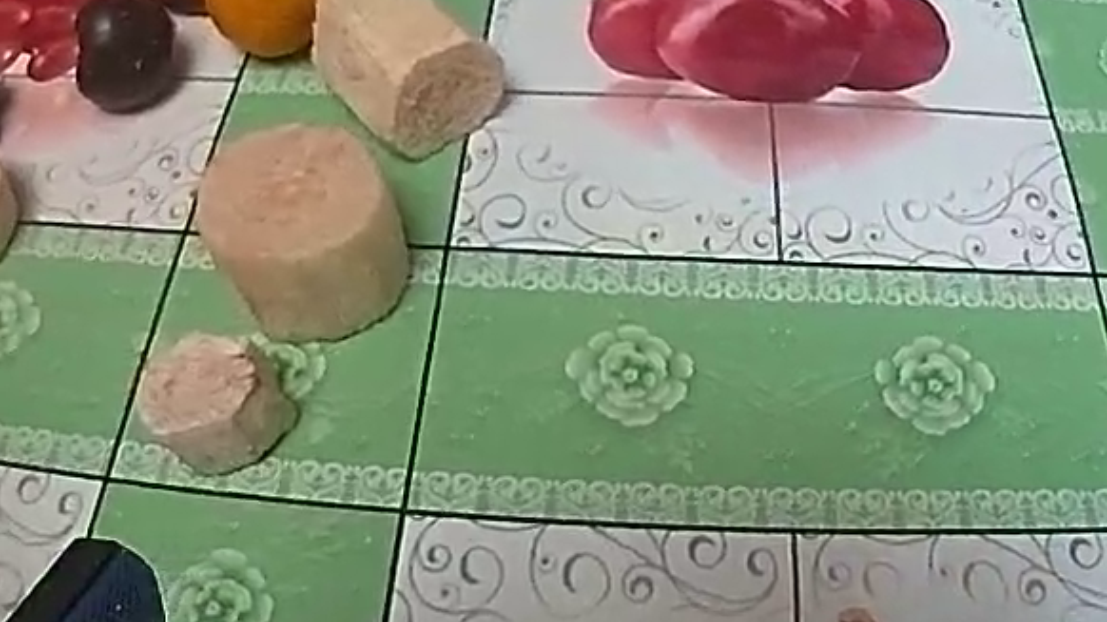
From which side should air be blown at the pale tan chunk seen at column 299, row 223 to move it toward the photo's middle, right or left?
left

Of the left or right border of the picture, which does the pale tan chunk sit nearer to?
left

